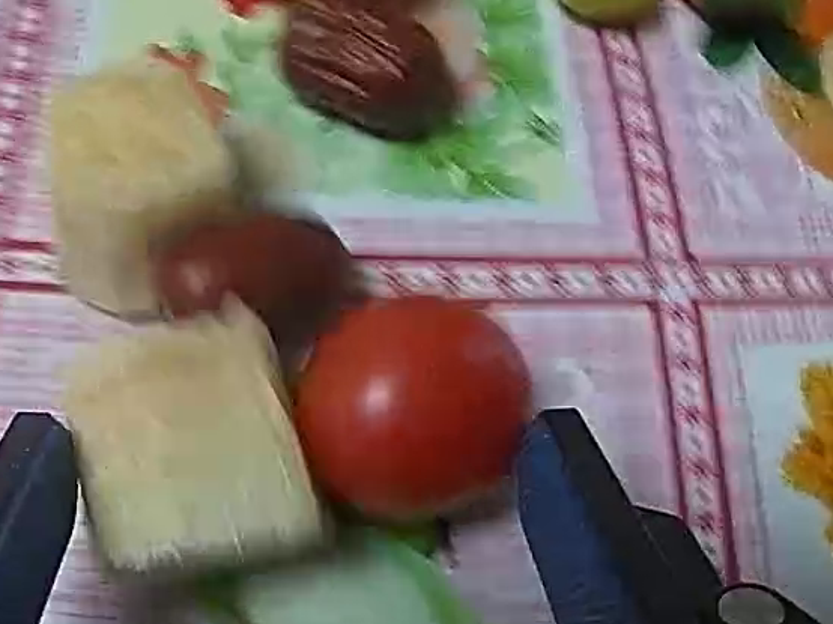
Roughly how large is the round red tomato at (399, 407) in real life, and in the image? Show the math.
Physical size: about 3.2 cm
Endpoints: (295, 407), (530, 407)
Apparent size = 530 - 295 = 235 px
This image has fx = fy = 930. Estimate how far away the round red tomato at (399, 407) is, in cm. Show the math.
Depth = focal length * physical size / apparent size = 930 * 3.2 / 235 = 12.7 cm
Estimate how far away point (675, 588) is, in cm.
7.8
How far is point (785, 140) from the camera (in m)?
0.175
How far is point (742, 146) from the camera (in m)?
0.173
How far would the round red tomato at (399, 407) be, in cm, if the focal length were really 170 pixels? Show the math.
Depth = focal length * physical size / apparent size = 170 * 3.2 / 235 = 2.3 cm
